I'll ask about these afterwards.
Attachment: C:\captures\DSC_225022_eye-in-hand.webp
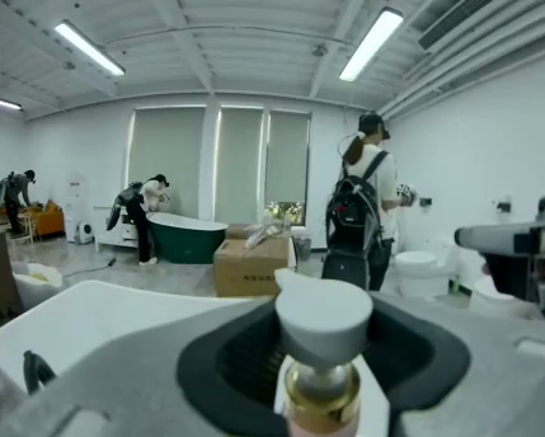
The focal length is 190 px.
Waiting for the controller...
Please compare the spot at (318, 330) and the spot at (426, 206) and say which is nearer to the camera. the spot at (318, 330)
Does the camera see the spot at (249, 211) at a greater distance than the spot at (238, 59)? yes
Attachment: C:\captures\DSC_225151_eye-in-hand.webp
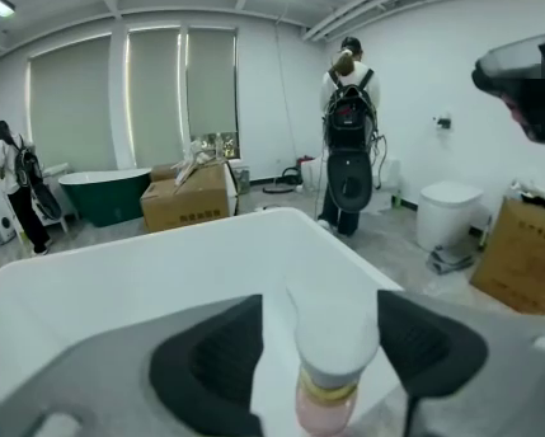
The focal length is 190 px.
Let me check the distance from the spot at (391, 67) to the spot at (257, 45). approx. 6.8ft
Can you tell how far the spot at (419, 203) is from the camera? approx. 4.2ft
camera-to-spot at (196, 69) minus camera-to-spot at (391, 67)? approx. 2.1ft
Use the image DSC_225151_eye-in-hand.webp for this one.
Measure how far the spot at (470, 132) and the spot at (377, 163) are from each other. approx. 3.6ft
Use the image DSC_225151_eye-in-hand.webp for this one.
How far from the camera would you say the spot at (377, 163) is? approx. 6.7ft
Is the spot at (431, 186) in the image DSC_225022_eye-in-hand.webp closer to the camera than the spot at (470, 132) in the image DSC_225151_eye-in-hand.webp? no
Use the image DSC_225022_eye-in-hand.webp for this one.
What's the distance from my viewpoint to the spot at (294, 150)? approx. 10.6ft
